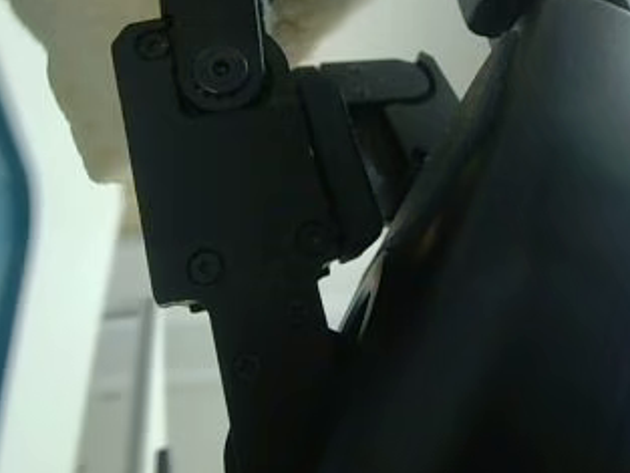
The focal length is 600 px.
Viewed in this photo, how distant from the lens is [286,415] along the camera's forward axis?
74 mm

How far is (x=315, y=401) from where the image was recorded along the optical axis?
0.244 ft

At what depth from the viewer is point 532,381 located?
0.055m

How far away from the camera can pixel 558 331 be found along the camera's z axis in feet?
0.183

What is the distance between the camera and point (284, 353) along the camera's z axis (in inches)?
2.96

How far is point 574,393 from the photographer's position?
55 mm
